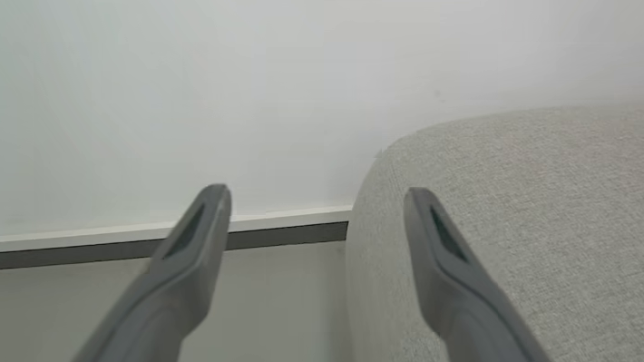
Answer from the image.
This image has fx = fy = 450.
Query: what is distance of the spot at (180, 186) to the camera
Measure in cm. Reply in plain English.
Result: The distance between the lens and the spot at (180, 186) is 69.7 cm.
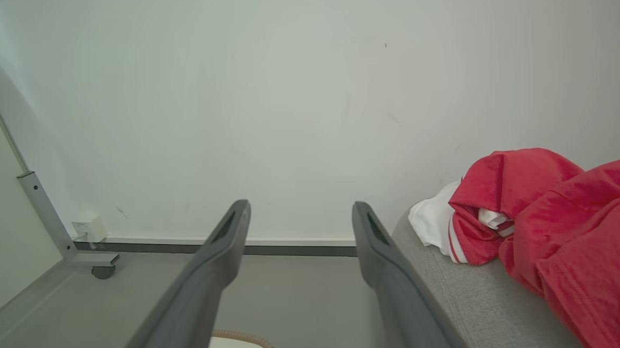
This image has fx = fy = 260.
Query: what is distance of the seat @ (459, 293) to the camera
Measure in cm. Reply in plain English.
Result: The distance between the lens and the seat @ (459, 293) is 28.3 cm.
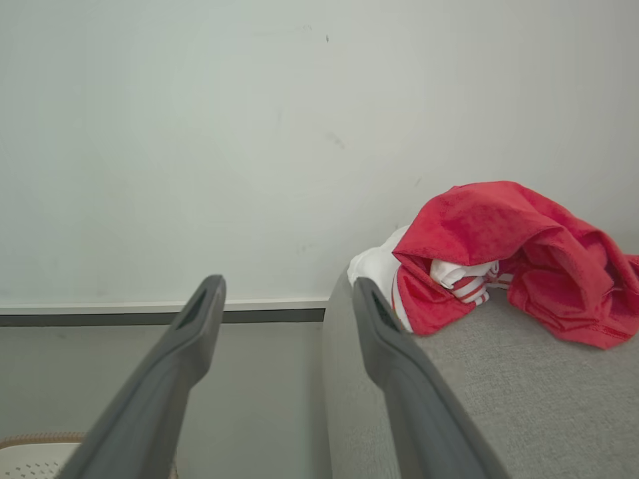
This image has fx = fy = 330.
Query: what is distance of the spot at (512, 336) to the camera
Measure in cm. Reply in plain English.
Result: The distance between the lens and the spot at (512, 336) is 27.3 cm.
